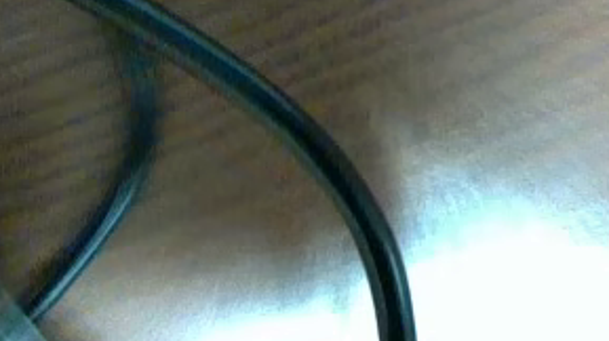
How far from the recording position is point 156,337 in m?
0.131

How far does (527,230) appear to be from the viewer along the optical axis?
12.3 cm

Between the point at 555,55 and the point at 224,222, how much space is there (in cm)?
6.5

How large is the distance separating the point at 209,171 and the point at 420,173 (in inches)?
1.45

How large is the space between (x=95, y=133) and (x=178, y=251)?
0.025 metres

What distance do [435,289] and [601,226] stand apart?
33 millimetres

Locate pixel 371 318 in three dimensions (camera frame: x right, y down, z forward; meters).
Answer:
(0.013, 0.028, 0.129)

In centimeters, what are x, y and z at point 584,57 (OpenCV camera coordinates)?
(4.9, -2.0, 11.5)

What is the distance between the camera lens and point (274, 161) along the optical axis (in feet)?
0.399

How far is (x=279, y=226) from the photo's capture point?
0.409ft

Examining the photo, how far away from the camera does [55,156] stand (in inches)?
4.85

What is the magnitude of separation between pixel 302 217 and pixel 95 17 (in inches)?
1.88

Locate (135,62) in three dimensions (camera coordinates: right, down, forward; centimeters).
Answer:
(-2.7, -1.8, 11.8)

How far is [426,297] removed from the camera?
0.127 meters

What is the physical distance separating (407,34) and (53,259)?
0.073 metres

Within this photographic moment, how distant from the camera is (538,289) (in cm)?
12.6

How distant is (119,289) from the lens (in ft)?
0.423

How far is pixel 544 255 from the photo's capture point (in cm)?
12.4
